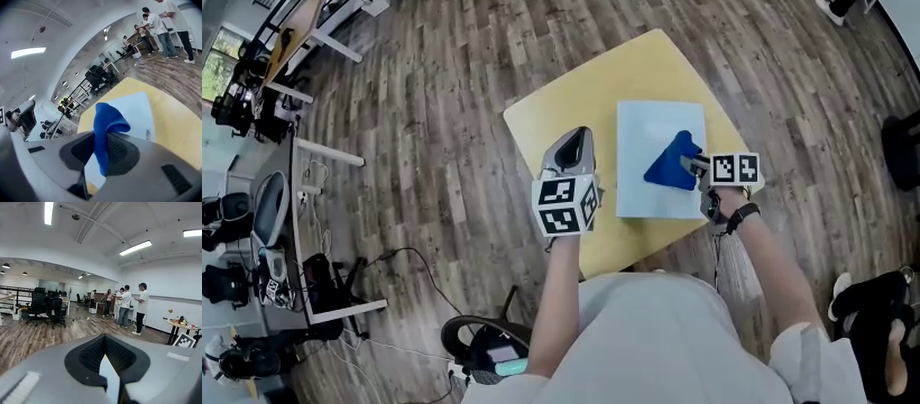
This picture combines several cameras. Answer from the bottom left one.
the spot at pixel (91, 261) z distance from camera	3018 mm
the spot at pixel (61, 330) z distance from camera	1831 mm
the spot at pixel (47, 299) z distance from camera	1582 mm
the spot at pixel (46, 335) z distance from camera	1447 mm
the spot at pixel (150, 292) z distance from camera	2721 mm
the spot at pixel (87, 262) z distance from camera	2927 mm
